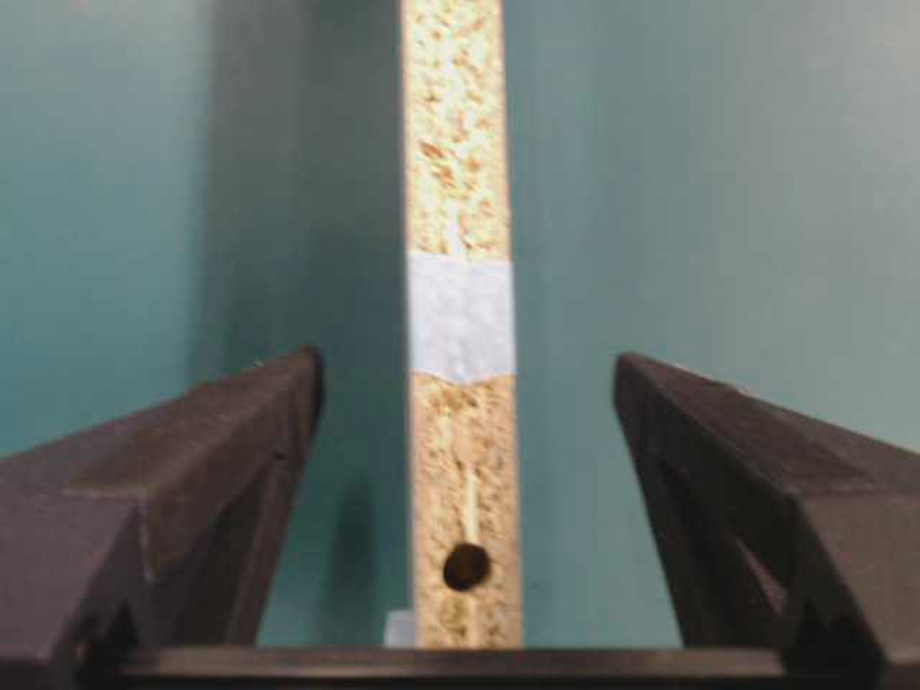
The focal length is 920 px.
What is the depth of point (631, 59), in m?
0.161
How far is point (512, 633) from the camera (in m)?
0.106
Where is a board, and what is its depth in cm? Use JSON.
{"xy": [462, 217], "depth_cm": 11.3}
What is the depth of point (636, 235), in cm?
15.7
